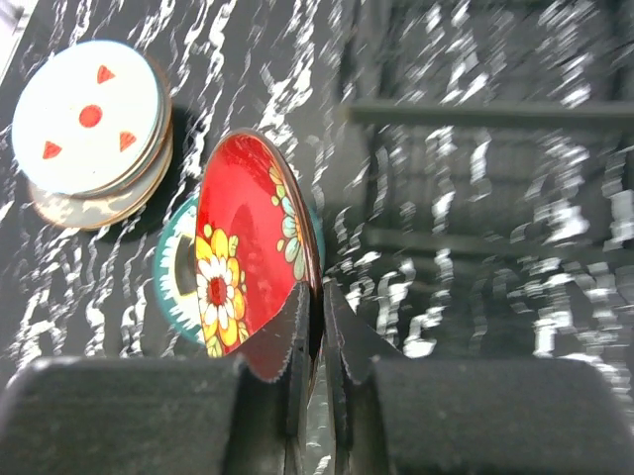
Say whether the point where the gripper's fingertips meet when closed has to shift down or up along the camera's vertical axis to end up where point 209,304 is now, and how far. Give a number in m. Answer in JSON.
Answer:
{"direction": "down", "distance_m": 0.021}

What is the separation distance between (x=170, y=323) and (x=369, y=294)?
23.4 cm

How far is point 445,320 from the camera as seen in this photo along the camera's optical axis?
39.4 cm

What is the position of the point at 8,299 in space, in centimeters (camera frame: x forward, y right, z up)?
(51.0, -41.6, -7.7)

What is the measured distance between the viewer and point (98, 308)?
0.479 m

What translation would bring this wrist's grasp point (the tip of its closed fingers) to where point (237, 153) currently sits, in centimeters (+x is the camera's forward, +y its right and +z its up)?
(5.3, -4.2, 6.5)

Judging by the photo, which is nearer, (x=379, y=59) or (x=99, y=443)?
(x=99, y=443)

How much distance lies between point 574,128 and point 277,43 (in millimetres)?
393

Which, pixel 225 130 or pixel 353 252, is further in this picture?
pixel 225 130

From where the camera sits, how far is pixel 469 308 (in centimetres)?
39.3

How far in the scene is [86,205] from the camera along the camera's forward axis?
50.0 cm

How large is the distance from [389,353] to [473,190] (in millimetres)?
386

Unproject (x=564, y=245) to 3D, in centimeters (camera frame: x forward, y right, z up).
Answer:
(39.1, 24.7, -0.4)

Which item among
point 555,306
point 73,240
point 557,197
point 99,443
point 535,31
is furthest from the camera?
point 73,240

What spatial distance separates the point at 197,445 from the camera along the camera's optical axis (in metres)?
0.036

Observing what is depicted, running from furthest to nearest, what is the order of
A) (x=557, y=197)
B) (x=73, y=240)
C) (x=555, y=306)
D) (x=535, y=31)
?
1. (x=73, y=240)
2. (x=535, y=31)
3. (x=557, y=197)
4. (x=555, y=306)

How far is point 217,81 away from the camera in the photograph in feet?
1.791

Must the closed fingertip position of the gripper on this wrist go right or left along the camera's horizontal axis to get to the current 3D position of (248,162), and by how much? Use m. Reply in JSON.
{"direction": "left", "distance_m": 0.035}

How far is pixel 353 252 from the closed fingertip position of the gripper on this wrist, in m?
0.287

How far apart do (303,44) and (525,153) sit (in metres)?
0.325

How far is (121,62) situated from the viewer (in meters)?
0.500

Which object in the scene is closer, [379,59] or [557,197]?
[557,197]

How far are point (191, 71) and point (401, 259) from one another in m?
0.409

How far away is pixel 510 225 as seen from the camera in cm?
40.8

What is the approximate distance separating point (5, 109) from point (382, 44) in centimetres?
60.1

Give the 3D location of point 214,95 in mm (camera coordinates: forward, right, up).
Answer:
(539, -149, 204)

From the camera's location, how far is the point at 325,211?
0.455 m
